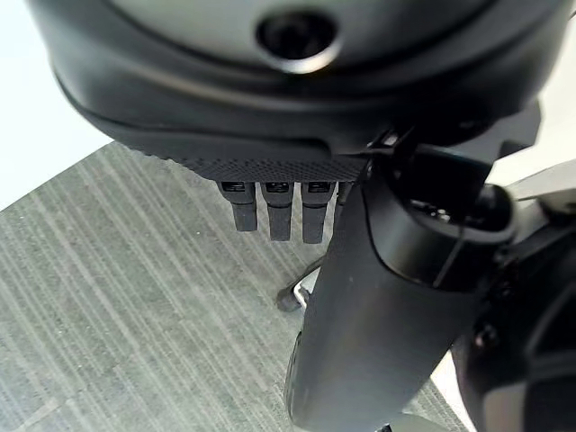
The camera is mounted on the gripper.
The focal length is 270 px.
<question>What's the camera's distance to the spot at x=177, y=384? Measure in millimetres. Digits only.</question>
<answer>583</answer>
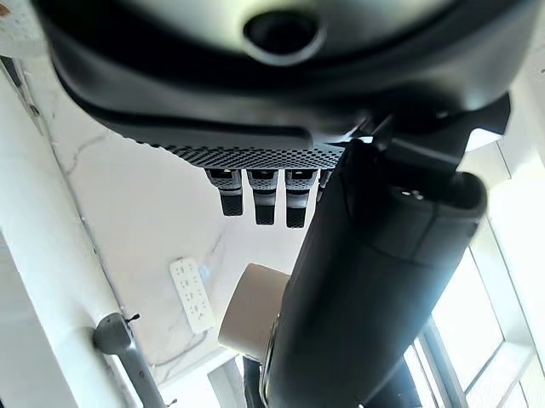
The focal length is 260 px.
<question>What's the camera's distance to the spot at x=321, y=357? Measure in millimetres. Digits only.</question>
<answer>76</answer>
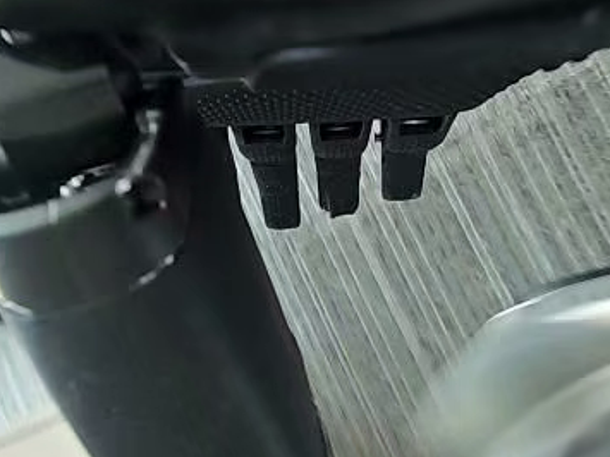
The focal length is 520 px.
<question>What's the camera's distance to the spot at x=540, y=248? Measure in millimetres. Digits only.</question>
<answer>581</answer>
